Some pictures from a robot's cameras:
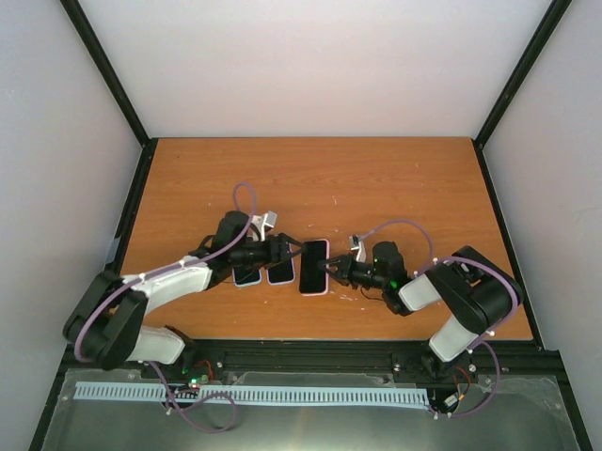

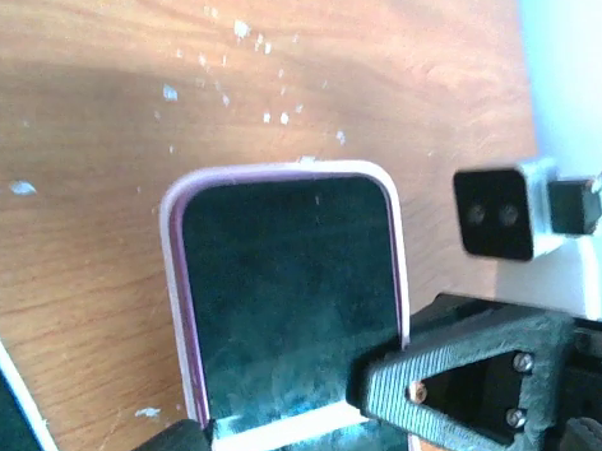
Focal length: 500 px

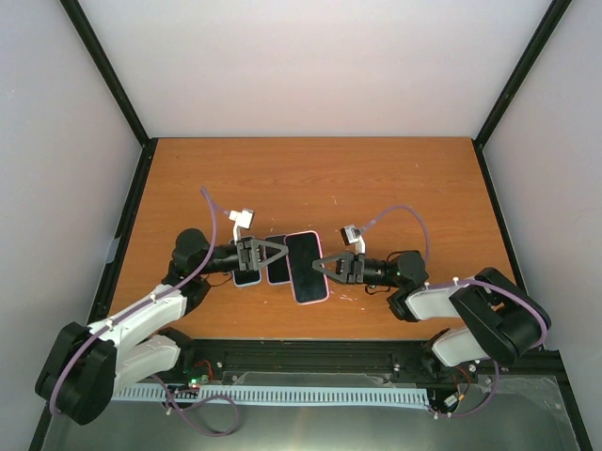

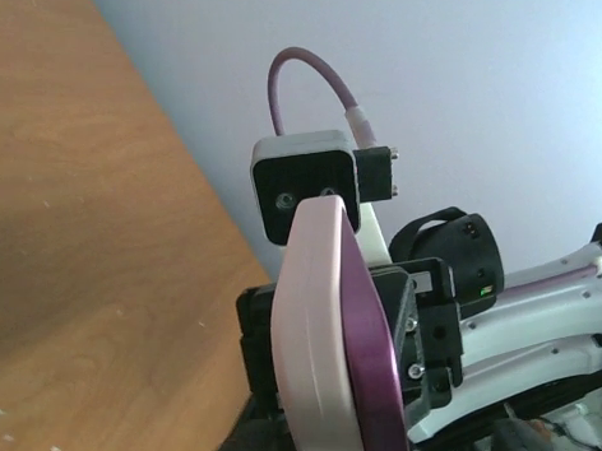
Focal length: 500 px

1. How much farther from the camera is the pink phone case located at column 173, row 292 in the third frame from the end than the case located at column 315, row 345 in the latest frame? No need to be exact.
2 inches.
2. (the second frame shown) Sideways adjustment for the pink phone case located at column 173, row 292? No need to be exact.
2 inches to the left.
